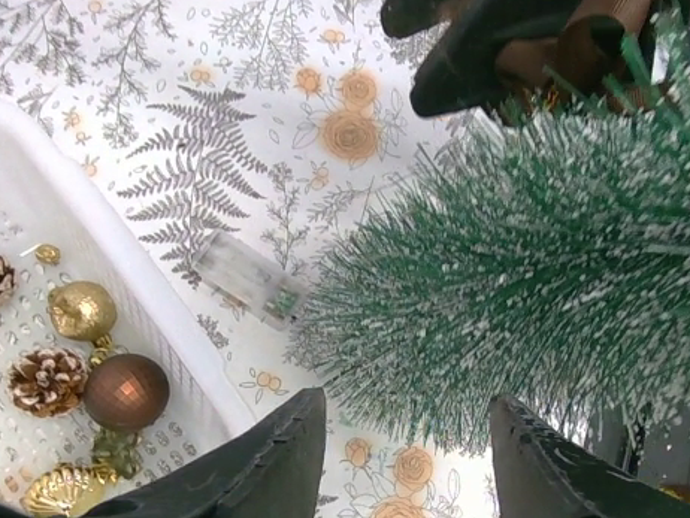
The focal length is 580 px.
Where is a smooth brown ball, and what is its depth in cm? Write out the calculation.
Location: (127, 390)
Edges: (126, 354), (126, 430)
Size in the image = 430 − 354 = 76 px
Actual size ≈ 4.5 cm
Distance = focal length × actual size ÷ size in the image = 580 × 4.5 ÷ 76 = 34.3 cm
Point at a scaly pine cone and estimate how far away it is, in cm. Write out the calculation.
Location: (47, 379)
Edges: (49, 350), (49, 415)
Size in the image = 415 − 350 = 65 px
Actual size ≈ 3.9 cm
Distance = focal length × actual size ÷ size in the image = 580 × 3.9 ÷ 65 = 34.8 cm
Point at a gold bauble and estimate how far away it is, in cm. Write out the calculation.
Location: (84, 315)
Edges: (82, 281), (82, 341)
Size in the image = 341 − 281 = 60 px
Actual size ≈ 3.7 cm
Distance = focal length × actual size ÷ size in the image = 580 × 3.7 ÷ 60 = 35.8 cm
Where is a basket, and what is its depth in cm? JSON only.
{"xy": [11, 196], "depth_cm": 34.8}
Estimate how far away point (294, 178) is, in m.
0.433
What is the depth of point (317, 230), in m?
0.427
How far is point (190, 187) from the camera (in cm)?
42.0
